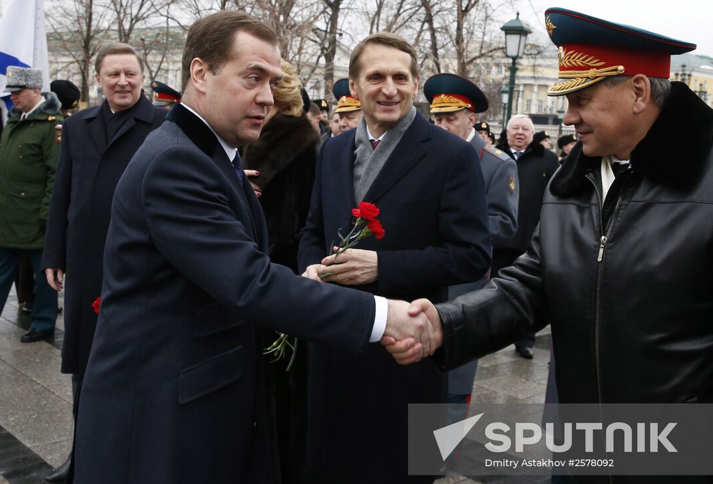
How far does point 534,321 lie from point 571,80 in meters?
0.81

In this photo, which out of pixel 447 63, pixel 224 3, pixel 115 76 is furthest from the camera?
pixel 447 63

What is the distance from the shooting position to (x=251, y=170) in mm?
3772

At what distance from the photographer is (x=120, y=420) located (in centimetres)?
215

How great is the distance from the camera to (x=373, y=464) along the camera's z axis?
9.78ft

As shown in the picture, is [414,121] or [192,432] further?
[414,121]

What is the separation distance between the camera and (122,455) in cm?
216

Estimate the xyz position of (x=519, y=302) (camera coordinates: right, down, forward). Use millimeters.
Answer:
(546, 201, 2573)

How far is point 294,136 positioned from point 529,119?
522cm

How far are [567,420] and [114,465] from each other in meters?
1.34

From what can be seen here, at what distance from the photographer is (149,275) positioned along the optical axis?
85.2 inches

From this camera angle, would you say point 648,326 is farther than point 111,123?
No

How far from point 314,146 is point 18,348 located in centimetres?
412

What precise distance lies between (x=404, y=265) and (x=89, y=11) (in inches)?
1152

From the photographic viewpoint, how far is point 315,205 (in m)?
3.50

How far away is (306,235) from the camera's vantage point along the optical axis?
3.53m

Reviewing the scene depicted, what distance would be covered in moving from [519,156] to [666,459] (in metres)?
6.47

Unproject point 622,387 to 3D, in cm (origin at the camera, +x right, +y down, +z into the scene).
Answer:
(74, 40, 213)

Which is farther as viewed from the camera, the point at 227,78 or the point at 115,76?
the point at 115,76

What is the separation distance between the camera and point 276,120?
388 cm

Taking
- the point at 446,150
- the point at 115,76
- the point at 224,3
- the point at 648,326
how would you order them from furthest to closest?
the point at 224,3, the point at 115,76, the point at 446,150, the point at 648,326

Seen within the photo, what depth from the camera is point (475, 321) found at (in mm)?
2509

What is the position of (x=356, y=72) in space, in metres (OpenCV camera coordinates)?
(0.00, -0.75, 3.40)
